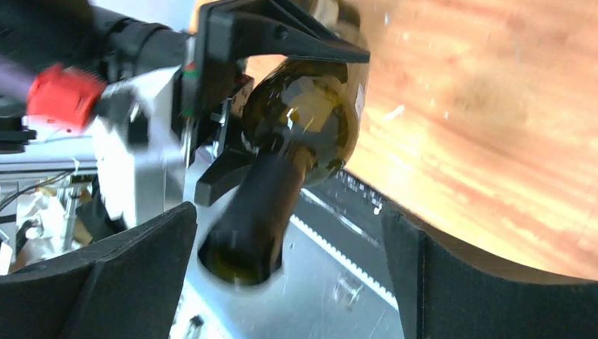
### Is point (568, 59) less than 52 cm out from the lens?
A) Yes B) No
A

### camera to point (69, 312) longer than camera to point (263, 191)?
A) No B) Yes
A

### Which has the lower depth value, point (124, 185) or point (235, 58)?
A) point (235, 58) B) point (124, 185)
B

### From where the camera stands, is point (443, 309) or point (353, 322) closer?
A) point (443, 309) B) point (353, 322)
A

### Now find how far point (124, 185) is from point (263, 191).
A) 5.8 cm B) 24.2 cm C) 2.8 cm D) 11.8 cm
A

